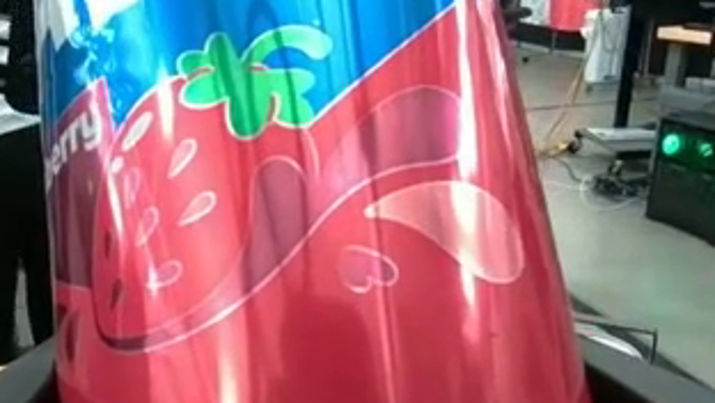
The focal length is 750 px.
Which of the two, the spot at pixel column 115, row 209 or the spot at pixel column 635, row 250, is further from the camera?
spot at pixel column 635, row 250
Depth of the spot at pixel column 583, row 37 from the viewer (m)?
5.02
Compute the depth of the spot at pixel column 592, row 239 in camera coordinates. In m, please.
3.58
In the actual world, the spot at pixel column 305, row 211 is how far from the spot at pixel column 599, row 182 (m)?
4.40
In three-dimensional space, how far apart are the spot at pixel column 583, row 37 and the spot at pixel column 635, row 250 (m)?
2.04
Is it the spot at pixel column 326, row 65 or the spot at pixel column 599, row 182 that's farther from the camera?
spot at pixel column 599, row 182
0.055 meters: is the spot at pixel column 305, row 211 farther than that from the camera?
Yes.
